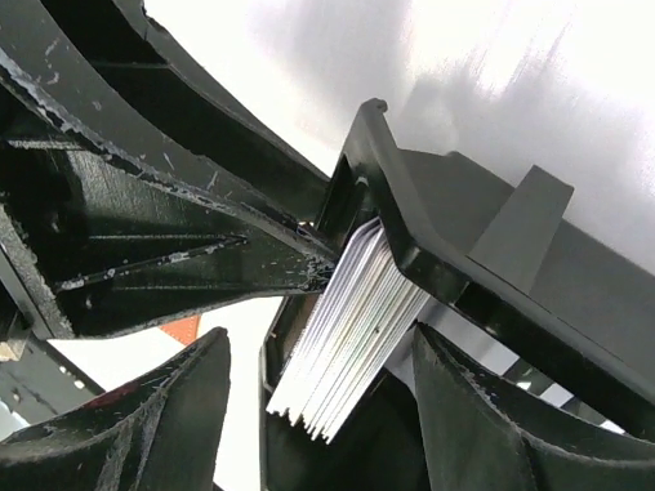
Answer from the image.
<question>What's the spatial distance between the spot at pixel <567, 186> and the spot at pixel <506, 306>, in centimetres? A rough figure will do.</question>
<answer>8 cm</answer>
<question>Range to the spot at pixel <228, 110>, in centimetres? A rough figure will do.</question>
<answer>Approximately 14 cm.</answer>
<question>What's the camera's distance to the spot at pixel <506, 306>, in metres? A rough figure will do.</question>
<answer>It's roughly 0.09 m from the lens.</answer>
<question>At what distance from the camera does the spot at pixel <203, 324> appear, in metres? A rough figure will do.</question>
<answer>It's about 0.27 m away.</answer>
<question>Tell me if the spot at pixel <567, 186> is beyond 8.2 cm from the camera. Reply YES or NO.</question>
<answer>YES</answer>
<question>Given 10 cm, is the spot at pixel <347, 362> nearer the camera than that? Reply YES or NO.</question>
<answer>NO</answer>
